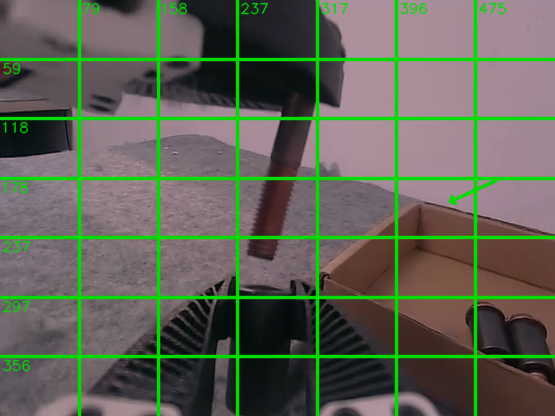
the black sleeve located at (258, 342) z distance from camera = 11.9cm.
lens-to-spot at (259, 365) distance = 11.9cm.
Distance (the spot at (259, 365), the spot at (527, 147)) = 38.1cm.
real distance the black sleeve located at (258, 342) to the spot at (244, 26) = 8.7cm.
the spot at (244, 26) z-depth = 7.4cm.
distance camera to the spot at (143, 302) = 25.9cm.
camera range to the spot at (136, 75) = 7.0cm.
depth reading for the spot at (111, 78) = 7.1cm.
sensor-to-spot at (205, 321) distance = 10.6cm.
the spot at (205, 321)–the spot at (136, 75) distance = 6.5cm.
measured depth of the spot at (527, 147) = 38.4cm.
